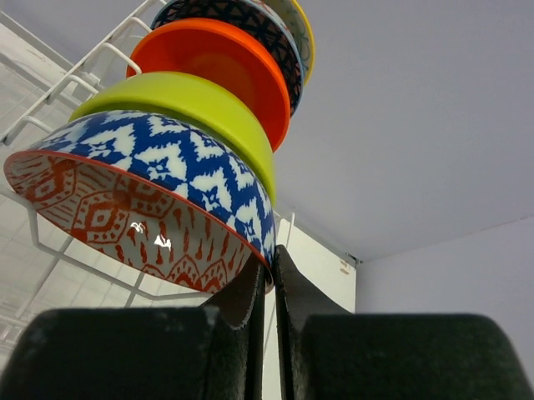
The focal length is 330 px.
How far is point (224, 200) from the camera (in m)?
0.110
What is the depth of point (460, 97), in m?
0.433
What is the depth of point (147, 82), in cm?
14.2
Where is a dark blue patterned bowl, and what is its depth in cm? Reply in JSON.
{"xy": [242, 17], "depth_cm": 20.7}
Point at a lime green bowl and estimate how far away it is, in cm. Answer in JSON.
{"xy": [192, 104], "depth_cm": 13.5}
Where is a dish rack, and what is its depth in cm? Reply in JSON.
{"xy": [83, 67], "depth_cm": 21.0}
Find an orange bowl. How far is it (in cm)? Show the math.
Location: (217, 58)
Endpoints: (157, 29), (290, 109)
Span in the image = √((290 - 157)² + (109 - 29)²) = 155 px
Actual span ≈ 9.4 cm
Distance = focal length × actual span / span in the image = 330 × 9.4 / 155 = 20.0 cm
